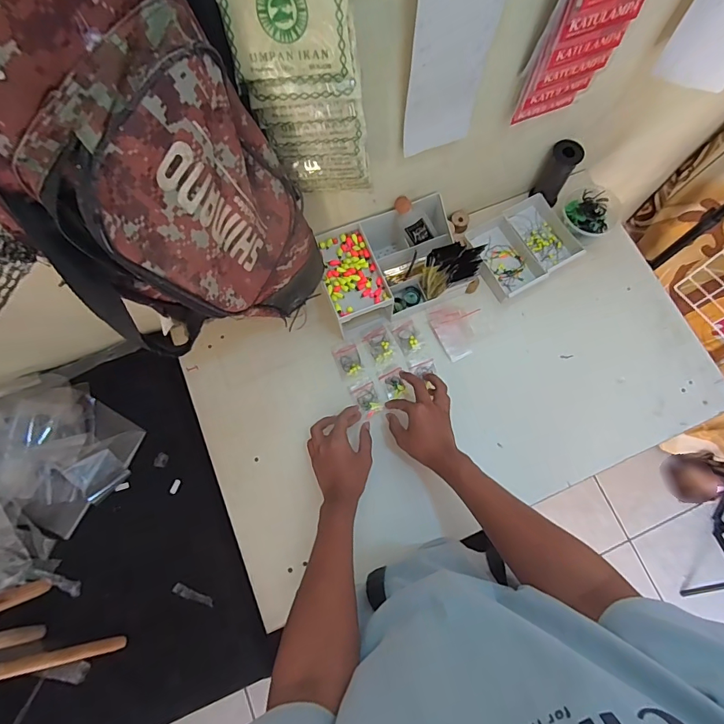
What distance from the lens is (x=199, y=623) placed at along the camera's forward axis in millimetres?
585

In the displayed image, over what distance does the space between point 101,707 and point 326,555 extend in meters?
0.388

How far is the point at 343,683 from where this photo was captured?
1.122ft

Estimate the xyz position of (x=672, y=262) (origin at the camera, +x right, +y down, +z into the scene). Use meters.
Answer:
(0.806, -0.257, 1.041)

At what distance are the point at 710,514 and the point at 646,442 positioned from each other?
0.890m

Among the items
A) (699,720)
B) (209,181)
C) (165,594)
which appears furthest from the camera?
(165,594)

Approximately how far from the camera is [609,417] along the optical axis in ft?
2.153

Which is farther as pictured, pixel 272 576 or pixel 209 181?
pixel 272 576

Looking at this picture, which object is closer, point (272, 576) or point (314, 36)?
point (314, 36)

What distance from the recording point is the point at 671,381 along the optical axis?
670 millimetres

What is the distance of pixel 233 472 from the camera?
655 millimetres

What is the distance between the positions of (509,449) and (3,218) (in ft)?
2.113

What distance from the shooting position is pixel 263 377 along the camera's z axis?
0.700m

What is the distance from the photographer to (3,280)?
0.206 metres

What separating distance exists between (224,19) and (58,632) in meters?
0.745

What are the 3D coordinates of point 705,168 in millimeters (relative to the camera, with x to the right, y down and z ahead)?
(739, -414, 860)

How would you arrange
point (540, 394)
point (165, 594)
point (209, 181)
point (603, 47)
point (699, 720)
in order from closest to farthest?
1. point (699, 720)
2. point (209, 181)
3. point (603, 47)
4. point (165, 594)
5. point (540, 394)

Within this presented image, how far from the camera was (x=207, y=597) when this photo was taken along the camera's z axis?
596mm

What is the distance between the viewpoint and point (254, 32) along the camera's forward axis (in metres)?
0.319

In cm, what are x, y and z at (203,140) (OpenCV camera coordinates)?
(-10.5, -14.9, 28.7)

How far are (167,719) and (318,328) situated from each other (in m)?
0.573

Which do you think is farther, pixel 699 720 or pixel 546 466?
pixel 546 466

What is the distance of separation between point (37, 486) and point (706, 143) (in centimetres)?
138.1
